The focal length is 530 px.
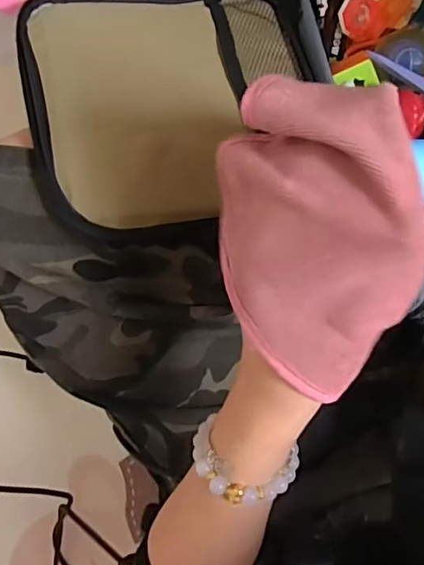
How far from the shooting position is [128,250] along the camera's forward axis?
0.361m

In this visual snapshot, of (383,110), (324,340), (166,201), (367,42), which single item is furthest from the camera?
(367,42)

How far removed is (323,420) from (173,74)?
0.953ft

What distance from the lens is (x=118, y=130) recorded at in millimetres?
378

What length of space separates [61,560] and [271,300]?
514 millimetres

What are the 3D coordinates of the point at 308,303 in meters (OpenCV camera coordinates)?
(0.039, 0.008, 0.214)

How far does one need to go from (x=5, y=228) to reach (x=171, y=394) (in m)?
0.161

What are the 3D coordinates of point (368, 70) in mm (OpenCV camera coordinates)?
(135, -182, 434)

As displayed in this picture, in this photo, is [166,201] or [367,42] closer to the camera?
[166,201]

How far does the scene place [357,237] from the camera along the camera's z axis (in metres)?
0.188

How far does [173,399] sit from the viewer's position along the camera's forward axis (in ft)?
1.312

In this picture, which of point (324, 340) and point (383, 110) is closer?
point (383, 110)

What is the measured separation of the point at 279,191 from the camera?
0.205 m

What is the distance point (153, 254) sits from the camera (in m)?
0.365

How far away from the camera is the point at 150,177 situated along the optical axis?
14.28 inches

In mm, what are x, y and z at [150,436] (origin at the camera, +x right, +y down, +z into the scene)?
(-46, 116, 433)

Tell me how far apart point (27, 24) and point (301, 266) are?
1.075 feet

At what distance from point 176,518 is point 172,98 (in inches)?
11.37

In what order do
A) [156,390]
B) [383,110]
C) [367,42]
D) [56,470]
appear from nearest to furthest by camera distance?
[383,110] < [156,390] < [367,42] < [56,470]

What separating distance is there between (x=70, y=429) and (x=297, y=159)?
1.630 feet

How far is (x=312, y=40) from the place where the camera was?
0.427 metres

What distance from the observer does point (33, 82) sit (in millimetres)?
373

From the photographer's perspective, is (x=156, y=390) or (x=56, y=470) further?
(x=56, y=470)
